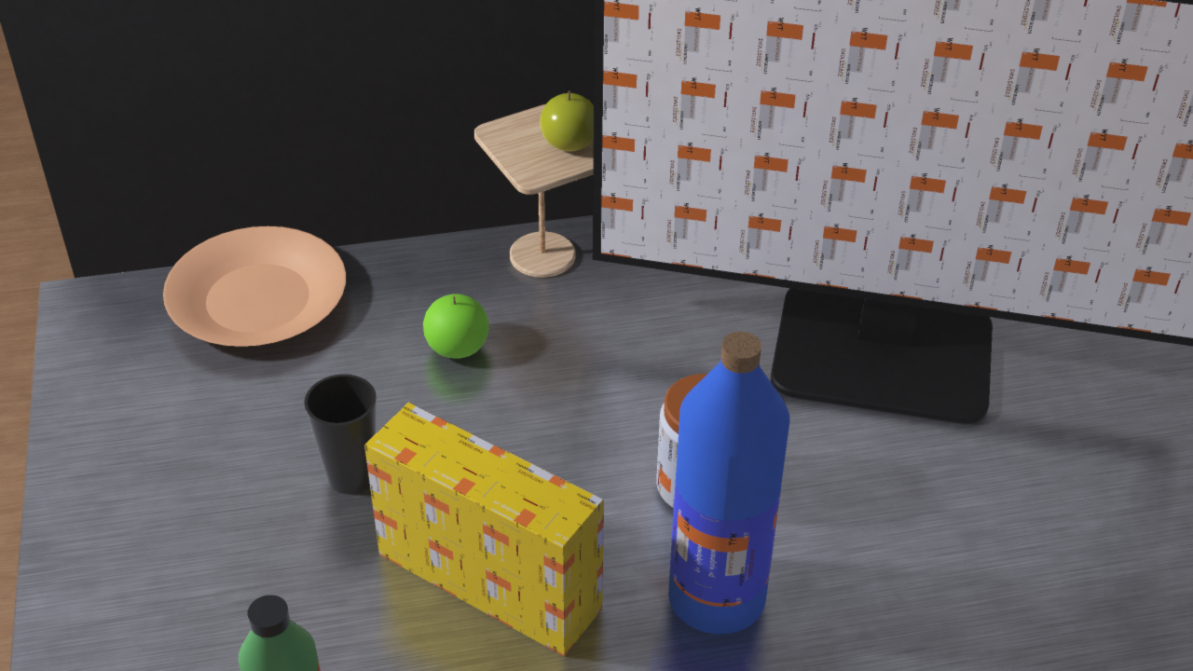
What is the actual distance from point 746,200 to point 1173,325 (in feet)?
1.423

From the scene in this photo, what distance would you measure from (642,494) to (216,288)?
21.15 inches

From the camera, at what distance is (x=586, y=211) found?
210.7 centimetres

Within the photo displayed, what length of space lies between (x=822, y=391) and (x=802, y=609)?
0.877 ft

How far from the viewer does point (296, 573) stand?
56.84 inches

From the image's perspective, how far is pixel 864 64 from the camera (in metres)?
1.422

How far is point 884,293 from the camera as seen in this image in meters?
1.596

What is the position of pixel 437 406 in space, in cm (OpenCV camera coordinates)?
(-16.0, 7.2, 159.8)

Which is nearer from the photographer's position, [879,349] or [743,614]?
[743,614]

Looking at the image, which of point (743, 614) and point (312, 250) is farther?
point (312, 250)

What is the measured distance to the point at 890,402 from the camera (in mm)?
1593

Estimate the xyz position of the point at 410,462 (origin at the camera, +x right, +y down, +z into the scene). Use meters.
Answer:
(-0.157, 0.107, 1.342)

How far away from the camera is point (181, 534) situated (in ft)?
4.841

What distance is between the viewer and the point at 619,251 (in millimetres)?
1632

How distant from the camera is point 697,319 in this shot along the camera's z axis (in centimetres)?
169.5

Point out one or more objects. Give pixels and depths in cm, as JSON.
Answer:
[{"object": "cup", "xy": [343, 437], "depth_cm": 144.7}, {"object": "plate", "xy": [254, 286], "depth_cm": 172.1}]

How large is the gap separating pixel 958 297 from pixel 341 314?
643mm

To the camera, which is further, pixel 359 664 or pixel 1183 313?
pixel 1183 313
